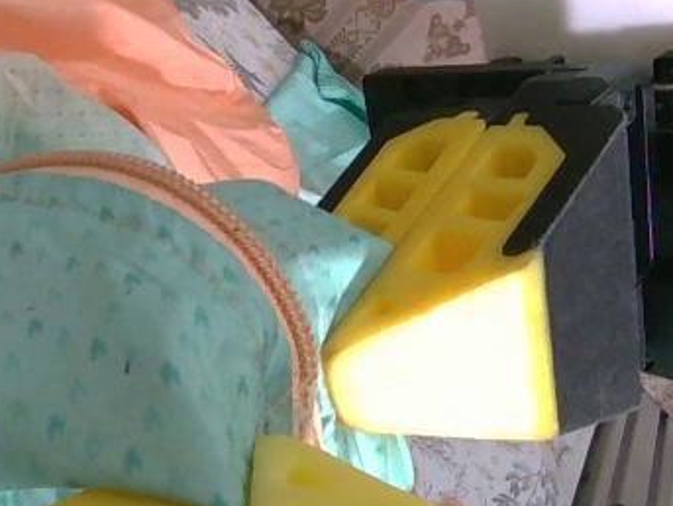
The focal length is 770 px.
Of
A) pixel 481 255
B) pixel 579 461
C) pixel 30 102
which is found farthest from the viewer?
pixel 579 461

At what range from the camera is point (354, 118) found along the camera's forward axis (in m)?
0.677

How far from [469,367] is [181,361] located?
0.060m

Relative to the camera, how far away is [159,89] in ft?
1.426

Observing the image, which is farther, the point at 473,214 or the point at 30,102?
the point at 30,102

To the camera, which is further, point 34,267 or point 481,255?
point 481,255

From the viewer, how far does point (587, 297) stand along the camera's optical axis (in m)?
0.134

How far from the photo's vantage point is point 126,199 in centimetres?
9.2

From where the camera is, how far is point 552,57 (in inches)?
6.98

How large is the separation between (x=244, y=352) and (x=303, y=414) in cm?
1.7

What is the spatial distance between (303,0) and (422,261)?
0.684 metres

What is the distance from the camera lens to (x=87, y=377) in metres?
0.078

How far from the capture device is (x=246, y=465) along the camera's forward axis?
0.082m

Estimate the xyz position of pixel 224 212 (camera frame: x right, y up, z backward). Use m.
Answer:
(-0.014, 0.005, -0.097)

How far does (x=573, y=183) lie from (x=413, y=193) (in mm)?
30

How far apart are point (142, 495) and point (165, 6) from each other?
1.583ft

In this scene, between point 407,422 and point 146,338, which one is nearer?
point 146,338

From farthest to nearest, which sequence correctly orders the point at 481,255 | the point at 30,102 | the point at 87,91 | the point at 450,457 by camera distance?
the point at 450,457, the point at 87,91, the point at 30,102, the point at 481,255

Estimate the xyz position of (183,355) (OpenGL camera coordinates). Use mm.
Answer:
(-16, -11, -79)

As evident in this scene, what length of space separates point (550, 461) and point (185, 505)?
48.5 centimetres

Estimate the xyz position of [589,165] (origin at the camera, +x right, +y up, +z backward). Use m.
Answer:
(0.041, 0.014, -0.131)

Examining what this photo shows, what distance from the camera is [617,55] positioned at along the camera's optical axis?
172 mm

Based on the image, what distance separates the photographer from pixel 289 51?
2.312ft
